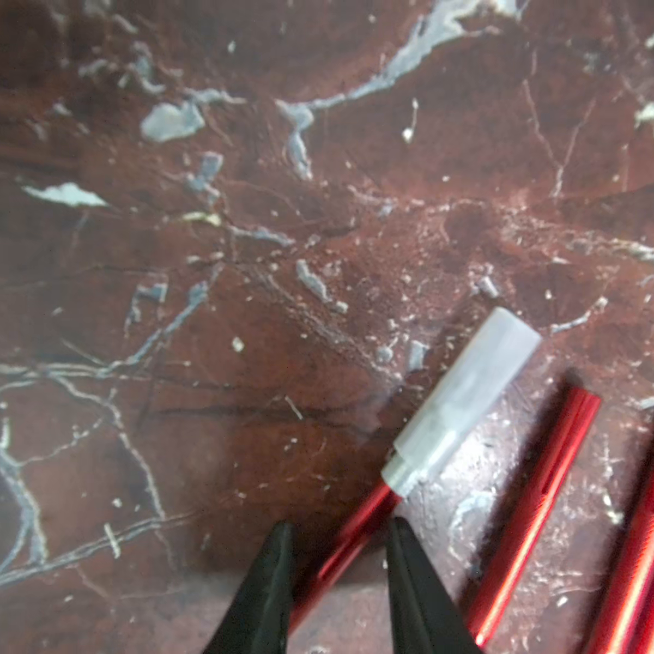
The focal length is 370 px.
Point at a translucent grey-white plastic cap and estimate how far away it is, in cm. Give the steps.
Location: (498, 350)
Endpoints: (393, 490), (521, 320)
Apparent span = √((521 - 393)² + (490 - 320)²) = 213 px
Physical span ≈ 5.2 cm
Depth = focal length × physical span / apparent span = 370 × 5.2 / 213 = 9.0 cm
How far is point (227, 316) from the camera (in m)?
0.09
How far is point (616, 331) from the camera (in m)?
0.10
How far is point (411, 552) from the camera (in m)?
0.08
